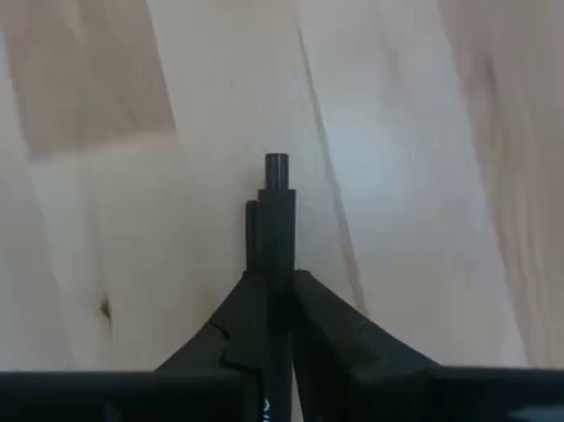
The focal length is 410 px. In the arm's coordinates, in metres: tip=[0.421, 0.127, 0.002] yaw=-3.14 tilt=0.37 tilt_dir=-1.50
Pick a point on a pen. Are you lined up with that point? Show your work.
Pen: at (278, 177)
Spot straight below the gripper: (269, 279)
Offset right in the picture ≈ 0.002 m
Offset up in the picture ≈ 0.029 m
Picture right, in the arm's axes = (cos(yaw), sin(yaw)) = (cos(-3.14), sin(-3.14)) = (-1.000, -0.002)
Picture up, in the arm's axes = (-sin(yaw), cos(yaw)) = (0.002, -1.000)
Move = offset right × picture right + offset up × picture up = 0.002 × (-1.000, -0.002) + 0.029 × (0.002, -1.000) = (-0.002, -0.029) m
New position = tip + move = (0.421, 0.127) + (-0.002, -0.029) = (0.419, 0.098) m
Length of the move = √((-0.002)² + (-0.029)²) = 0.029 m
Lined up (within 0.02 m)? 0.029 ≥ 0.02, so no
